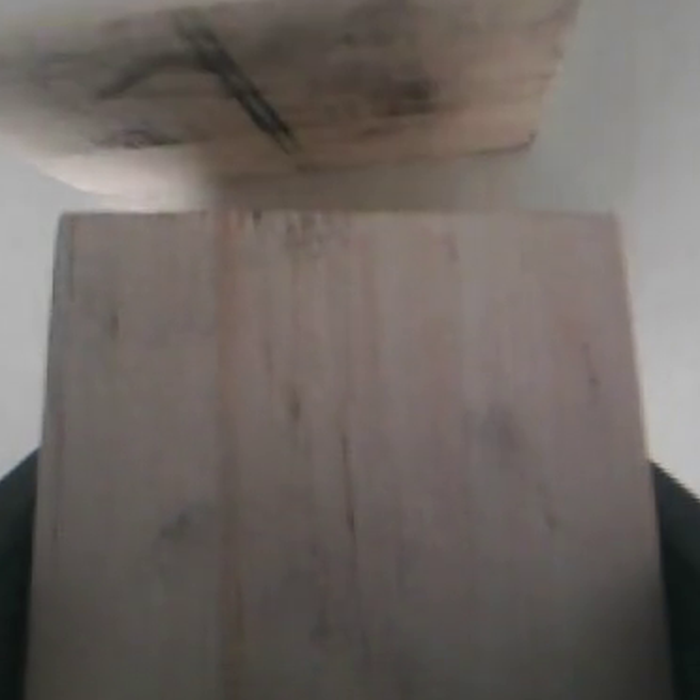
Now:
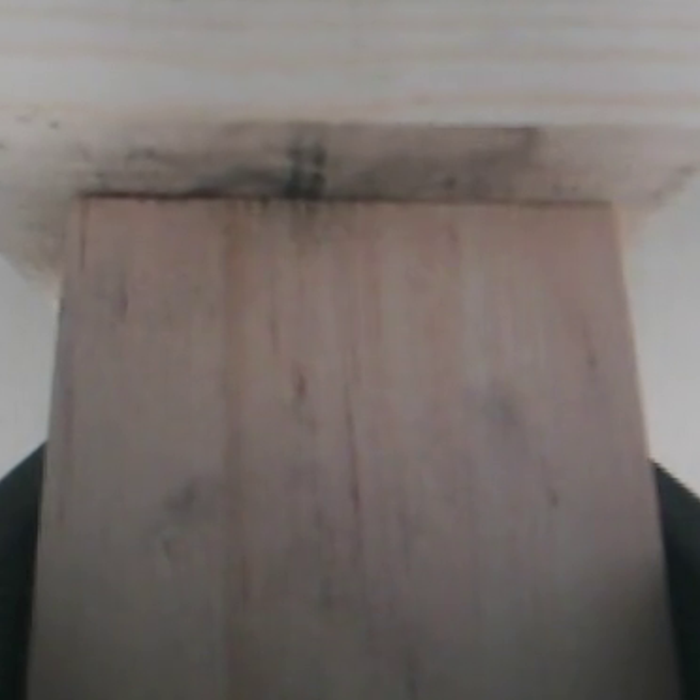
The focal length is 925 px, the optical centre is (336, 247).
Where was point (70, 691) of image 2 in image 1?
on the gripper
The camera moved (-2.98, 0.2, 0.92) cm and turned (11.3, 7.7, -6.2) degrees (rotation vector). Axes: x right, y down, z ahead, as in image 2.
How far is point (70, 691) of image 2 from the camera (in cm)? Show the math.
Match in image 1: it moves with the camera, so can't triangulate
Depth by eye ~ 6.5 cm
